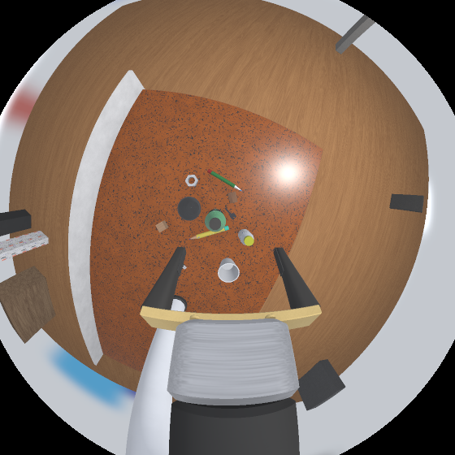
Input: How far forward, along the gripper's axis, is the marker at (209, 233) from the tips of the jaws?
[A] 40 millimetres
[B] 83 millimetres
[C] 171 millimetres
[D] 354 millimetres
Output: D
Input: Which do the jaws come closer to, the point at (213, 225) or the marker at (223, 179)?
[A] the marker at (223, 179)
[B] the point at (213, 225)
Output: B
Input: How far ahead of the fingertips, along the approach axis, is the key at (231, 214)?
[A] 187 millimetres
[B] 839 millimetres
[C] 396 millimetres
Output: C
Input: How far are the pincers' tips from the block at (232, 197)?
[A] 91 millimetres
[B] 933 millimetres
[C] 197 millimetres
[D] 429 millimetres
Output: D
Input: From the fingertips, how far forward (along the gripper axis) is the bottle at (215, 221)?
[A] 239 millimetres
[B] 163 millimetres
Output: A
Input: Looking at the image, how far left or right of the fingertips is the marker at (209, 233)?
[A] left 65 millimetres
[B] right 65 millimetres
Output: A
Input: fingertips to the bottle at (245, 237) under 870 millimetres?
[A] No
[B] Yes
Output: B
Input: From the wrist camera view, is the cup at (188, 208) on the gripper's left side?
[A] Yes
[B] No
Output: A
